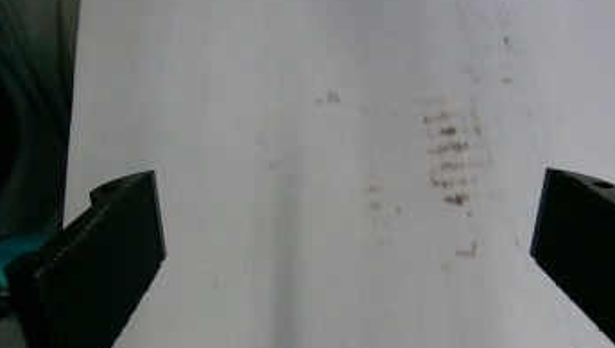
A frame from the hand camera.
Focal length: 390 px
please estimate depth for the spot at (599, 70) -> About 0.28 m from the camera.
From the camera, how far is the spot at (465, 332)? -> The spot at (465, 332) sits about 0.23 m away.
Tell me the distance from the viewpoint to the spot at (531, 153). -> The depth is 0.26 m.
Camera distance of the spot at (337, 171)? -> Looks like 0.24 m.
